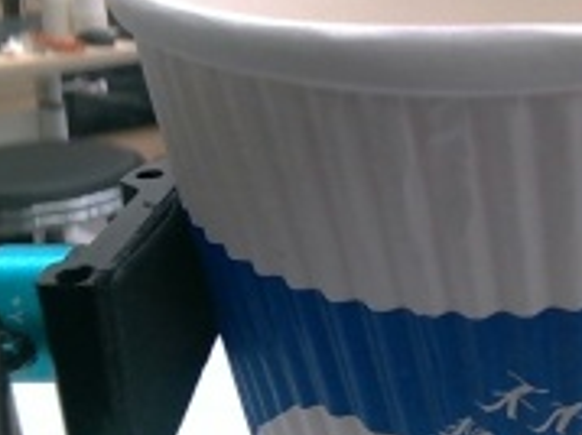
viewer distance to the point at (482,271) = 0.06 meters
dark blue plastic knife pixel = dark blue plastic knife not visible
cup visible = Y
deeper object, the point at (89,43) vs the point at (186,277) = the point at (89,43)
